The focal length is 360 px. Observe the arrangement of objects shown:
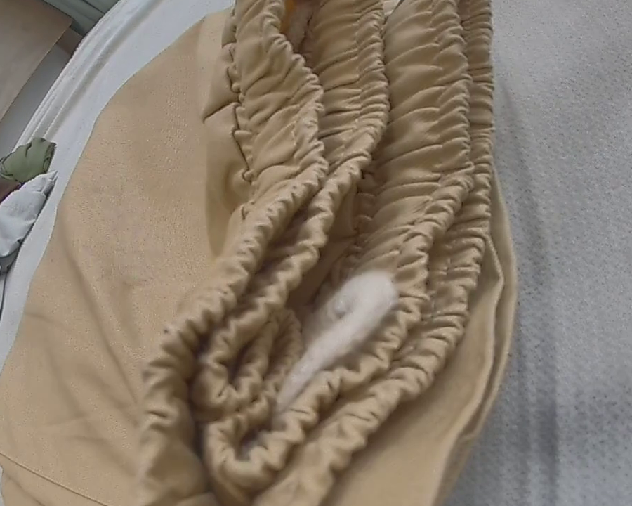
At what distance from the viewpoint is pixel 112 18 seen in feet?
2.632

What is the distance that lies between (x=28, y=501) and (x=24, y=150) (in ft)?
1.621

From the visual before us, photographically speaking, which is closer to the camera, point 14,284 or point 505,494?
point 505,494

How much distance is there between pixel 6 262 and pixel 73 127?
21.4cm

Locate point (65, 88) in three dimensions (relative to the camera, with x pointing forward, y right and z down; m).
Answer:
(0.635, -0.523, -0.374)

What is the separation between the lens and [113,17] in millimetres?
793

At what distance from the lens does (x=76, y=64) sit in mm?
797

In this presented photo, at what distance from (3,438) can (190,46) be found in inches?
8.45

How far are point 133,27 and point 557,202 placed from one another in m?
0.631

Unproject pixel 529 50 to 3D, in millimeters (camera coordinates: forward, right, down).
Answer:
(101, 68, -62)

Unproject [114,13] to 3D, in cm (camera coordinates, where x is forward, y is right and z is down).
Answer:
(85.7, -55.4, -72.5)

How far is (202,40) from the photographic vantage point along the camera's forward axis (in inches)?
5.95

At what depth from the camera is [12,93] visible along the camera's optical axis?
812 millimetres

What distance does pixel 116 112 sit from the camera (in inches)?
7.27

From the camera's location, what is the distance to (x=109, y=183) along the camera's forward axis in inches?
6.26

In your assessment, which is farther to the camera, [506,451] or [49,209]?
[49,209]

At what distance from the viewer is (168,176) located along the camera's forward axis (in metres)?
0.147

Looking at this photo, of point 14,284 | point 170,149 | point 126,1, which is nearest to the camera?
point 170,149

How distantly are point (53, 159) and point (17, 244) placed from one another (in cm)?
15.2

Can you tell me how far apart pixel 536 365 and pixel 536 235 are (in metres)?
0.030

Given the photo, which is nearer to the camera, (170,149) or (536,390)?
(536,390)

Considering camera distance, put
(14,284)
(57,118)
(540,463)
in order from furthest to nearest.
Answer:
(57,118) → (14,284) → (540,463)

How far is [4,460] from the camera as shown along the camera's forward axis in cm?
11.1
